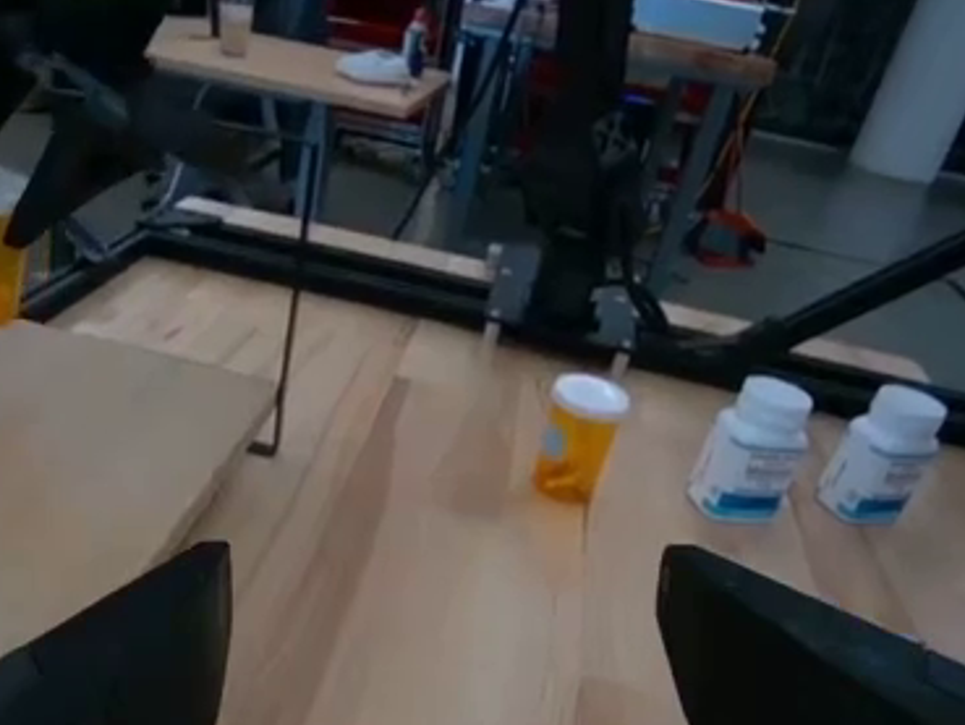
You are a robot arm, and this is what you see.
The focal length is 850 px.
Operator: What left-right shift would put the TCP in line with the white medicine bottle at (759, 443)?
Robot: Right by 20.8 cm.
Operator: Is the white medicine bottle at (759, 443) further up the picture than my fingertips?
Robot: Yes.
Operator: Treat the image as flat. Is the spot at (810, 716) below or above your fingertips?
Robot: Below.
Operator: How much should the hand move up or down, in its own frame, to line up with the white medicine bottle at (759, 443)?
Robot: Down by 11.4 cm.
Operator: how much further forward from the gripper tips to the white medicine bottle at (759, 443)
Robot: 37.0 cm.
